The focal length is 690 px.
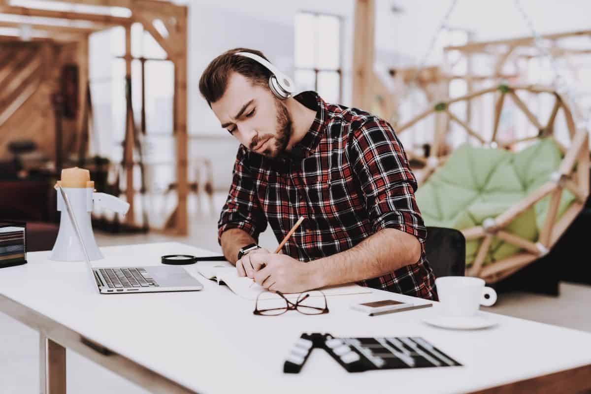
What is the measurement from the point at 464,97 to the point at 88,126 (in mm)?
7849

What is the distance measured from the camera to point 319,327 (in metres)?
1.17

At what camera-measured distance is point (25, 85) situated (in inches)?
476

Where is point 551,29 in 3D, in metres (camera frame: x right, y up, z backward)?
(4.73, 3.09, -12.68)

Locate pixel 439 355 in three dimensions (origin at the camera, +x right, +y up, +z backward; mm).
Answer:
(205, -225, -975)

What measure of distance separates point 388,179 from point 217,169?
10.9m

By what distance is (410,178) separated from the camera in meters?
1.70

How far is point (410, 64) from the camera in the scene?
1347 centimetres

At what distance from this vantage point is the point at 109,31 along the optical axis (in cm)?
1145

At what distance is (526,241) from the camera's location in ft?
13.8

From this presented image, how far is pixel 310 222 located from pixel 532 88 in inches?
136

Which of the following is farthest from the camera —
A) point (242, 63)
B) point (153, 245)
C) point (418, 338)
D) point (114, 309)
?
point (153, 245)

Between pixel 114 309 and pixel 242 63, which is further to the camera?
pixel 242 63

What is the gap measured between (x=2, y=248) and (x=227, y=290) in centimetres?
65

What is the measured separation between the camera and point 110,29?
11156 mm

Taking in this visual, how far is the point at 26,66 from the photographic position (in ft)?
40.0

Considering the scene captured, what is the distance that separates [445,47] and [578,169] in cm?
376

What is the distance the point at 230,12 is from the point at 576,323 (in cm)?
964

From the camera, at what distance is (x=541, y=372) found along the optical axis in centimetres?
94

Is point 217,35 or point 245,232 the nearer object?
point 245,232

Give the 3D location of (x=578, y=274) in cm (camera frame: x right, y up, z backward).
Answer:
(204, -55, -492)

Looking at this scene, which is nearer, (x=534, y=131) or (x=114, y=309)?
(x=114, y=309)

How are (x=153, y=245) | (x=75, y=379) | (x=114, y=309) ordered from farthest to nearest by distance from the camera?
(x=75, y=379) > (x=153, y=245) > (x=114, y=309)
